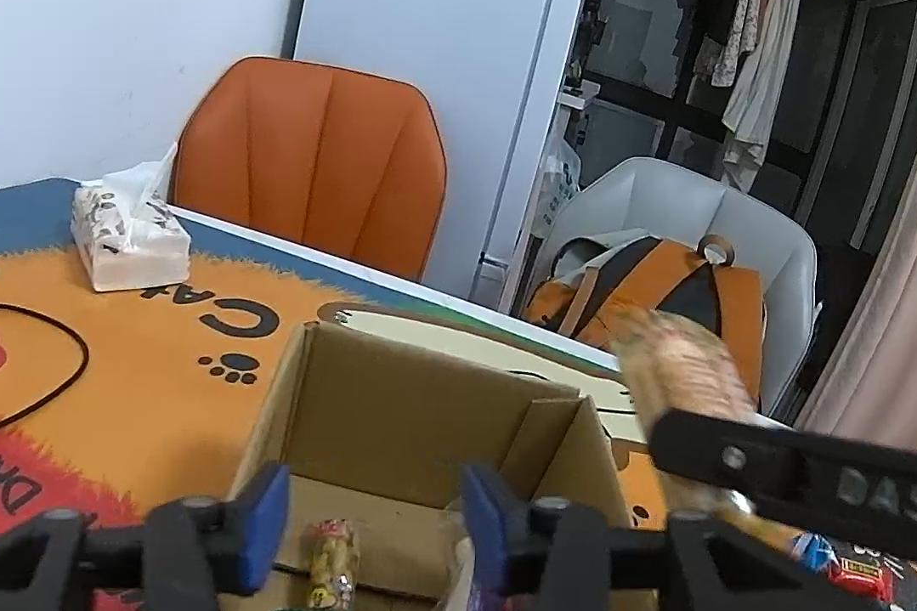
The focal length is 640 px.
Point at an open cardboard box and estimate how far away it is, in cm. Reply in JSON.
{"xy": [386, 411], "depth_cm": 33.1}
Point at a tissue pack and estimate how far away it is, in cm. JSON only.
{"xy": [129, 238], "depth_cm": 50.0}
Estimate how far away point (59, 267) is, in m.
0.53
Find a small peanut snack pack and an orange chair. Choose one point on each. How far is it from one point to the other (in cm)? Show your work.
Small peanut snack pack: at (332, 561), depth ≈ 27.8 cm
Orange chair: at (314, 166), depth ≈ 113.0 cm
Difference across the image ≈ 40.9 cm
Depth difference = 113.0 - 27.8 = 85.2 cm
Distance = sqrt(difference across the image^2 + depth difference^2) = sqrt(40.9^2 + 85.2^2) = 94.5 cm
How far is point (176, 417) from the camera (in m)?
0.39
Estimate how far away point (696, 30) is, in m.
2.37
